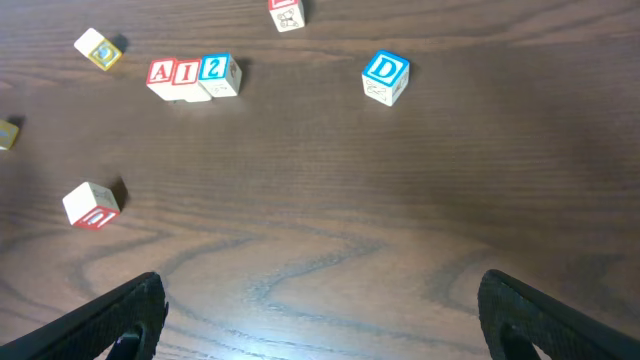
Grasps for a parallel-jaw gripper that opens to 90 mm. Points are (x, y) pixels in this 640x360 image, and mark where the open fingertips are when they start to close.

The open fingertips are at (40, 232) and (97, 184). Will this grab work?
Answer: No

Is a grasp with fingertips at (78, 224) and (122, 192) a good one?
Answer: Yes

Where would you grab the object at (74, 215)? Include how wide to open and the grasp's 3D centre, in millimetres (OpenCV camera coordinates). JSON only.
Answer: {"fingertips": [[68, 228], [135, 189]], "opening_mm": 79, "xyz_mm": [-211, 30, 316]}

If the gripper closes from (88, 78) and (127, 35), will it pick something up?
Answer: Yes

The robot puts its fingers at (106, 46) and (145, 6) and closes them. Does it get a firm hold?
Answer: No

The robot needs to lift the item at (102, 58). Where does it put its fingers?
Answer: [[85, 68], [124, 38]]

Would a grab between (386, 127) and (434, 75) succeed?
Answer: No

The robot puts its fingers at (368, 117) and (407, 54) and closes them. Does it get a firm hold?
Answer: Yes

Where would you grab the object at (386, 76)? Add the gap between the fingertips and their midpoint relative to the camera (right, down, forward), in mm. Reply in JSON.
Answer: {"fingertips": [[358, 95], [413, 71]], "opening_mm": 54, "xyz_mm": [62, -86, 293]}

